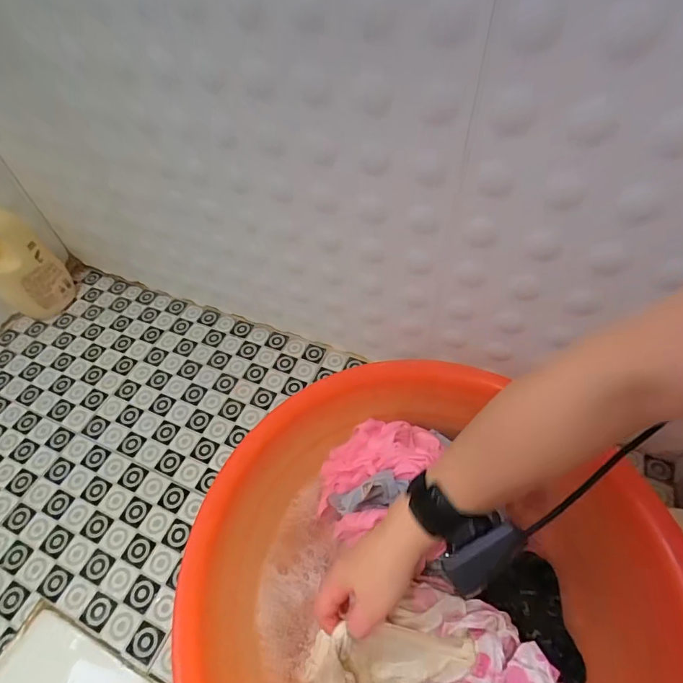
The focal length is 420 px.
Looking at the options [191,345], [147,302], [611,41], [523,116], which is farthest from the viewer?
[147,302]

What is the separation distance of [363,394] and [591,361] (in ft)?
1.000

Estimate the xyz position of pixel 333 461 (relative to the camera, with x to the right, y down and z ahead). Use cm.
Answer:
(-1.1, 15.9, 55.7)

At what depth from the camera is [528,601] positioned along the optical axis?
470 mm

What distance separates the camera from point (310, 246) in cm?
57.6

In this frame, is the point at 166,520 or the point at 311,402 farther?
the point at 166,520

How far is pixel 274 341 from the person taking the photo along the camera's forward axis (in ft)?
2.512

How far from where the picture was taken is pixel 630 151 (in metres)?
0.334

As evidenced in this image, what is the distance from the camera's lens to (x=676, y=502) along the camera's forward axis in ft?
1.751

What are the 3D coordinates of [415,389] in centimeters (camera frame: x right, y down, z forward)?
(9.6, 6.1, 54.5)

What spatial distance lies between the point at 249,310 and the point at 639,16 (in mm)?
628

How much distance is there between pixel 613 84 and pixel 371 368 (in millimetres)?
351

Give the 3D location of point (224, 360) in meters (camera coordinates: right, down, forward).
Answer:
(-0.209, 0.035, 0.746)

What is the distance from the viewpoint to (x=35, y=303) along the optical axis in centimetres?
80.6

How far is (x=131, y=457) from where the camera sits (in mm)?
640

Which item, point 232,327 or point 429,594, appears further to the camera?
point 232,327

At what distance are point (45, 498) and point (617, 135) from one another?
2.640ft

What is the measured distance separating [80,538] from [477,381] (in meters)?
0.575

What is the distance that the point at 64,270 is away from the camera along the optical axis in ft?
2.751

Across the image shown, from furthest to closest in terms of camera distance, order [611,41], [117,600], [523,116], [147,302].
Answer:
[147,302] > [117,600] > [523,116] > [611,41]

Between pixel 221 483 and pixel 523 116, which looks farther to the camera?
pixel 221 483

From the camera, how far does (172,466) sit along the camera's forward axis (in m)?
0.626

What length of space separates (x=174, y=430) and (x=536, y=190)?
1.950ft
